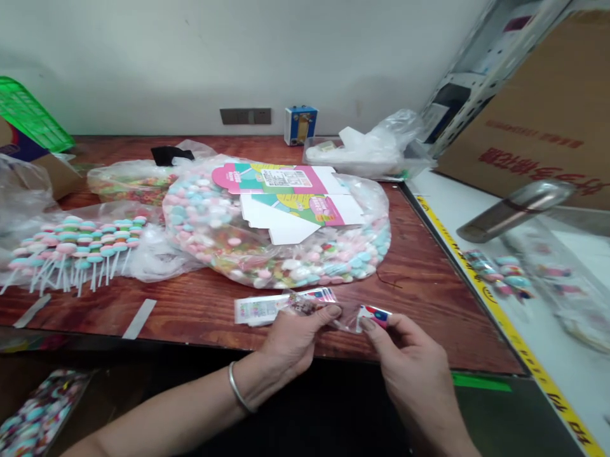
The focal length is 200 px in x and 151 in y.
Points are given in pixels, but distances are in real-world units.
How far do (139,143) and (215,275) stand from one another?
106.1 centimetres

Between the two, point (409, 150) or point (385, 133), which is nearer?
point (385, 133)

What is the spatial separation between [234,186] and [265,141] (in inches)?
29.33

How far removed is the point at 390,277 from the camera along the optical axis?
458mm

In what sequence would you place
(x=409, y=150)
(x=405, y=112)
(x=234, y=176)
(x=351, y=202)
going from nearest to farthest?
(x=234, y=176)
(x=351, y=202)
(x=405, y=112)
(x=409, y=150)

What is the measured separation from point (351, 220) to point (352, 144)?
15.65 inches

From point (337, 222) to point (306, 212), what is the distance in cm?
7.2

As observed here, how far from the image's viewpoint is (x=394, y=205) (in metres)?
0.652

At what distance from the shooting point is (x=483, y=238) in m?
0.565

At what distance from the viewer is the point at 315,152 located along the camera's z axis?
0.658 meters

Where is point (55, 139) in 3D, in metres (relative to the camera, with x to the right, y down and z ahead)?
(-1.066, -0.512, 0.665)

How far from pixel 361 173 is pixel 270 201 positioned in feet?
1.331

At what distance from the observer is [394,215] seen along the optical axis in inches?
24.38

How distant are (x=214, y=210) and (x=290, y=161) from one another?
0.556 metres

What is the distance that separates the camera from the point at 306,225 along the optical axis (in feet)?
1.362

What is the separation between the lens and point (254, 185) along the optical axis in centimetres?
43.6

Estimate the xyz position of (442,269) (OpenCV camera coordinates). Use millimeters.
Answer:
(286, 115, 495)

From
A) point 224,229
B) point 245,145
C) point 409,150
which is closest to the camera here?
point 224,229

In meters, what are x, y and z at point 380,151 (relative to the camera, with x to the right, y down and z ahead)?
(0.221, -0.312, 0.657)

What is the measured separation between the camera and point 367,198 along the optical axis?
504mm

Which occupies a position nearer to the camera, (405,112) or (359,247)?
(359,247)

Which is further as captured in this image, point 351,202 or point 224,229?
point 351,202

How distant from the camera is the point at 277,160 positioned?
32.43 inches
